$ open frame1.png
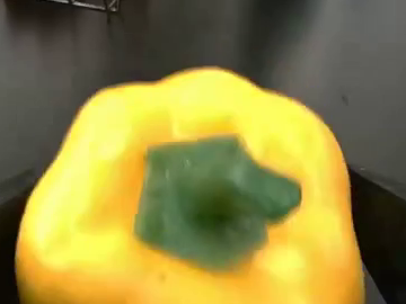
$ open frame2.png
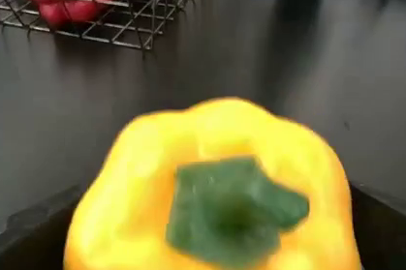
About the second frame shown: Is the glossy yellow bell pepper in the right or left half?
left
